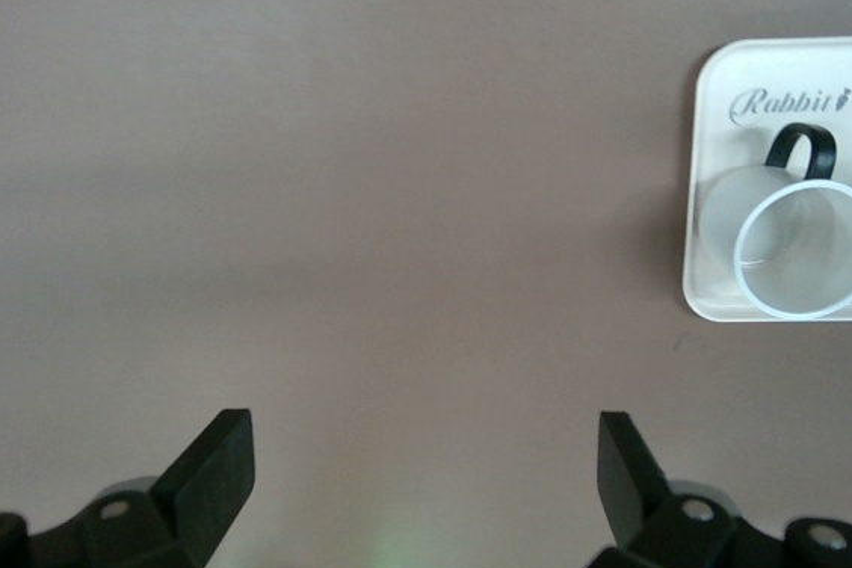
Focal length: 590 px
Q1. Pulling the cup toward the side edge of the photo it's closest to: right or left?
(A) right
(B) left
A1. (A) right

Q2. To centre the cup in the photo, should the cup be slid left or right, as seen from the camera?
(A) right
(B) left
A2. (B) left

